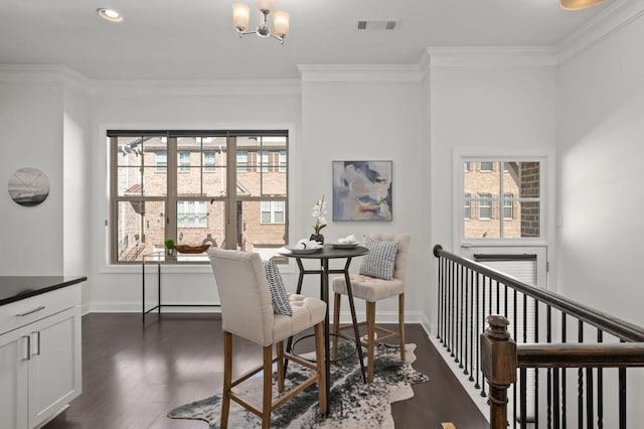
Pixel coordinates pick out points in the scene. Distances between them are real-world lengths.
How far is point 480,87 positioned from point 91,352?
4.64m

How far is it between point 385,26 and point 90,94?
149 inches

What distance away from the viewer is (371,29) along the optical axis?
3469 mm

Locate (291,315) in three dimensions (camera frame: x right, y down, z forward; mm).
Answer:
(-178, 587, 2178)

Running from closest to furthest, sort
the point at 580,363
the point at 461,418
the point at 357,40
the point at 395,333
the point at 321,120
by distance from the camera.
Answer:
the point at 580,363, the point at 461,418, the point at 395,333, the point at 357,40, the point at 321,120

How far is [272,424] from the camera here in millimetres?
2277

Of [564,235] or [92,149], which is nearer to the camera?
[564,235]

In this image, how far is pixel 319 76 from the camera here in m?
4.34

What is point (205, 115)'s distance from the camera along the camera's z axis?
479cm

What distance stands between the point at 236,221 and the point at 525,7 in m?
3.80

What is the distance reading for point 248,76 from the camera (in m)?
4.59

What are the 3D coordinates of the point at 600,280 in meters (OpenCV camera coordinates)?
(2.43, 0.57, 3.27)

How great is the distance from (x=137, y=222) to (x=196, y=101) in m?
1.77

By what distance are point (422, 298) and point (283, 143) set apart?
258 cm

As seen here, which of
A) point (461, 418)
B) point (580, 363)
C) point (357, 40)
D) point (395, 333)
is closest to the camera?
point (580, 363)

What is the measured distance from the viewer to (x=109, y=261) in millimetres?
4855

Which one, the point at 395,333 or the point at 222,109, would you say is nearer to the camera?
the point at 395,333

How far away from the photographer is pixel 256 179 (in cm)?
493

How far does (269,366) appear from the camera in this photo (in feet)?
6.66

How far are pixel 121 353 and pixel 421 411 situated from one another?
2690 millimetres

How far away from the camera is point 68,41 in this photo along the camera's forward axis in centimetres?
371

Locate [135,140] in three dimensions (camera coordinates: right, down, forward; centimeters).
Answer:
(-246, -97, 493)

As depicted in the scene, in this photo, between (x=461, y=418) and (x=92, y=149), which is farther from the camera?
(x=92, y=149)
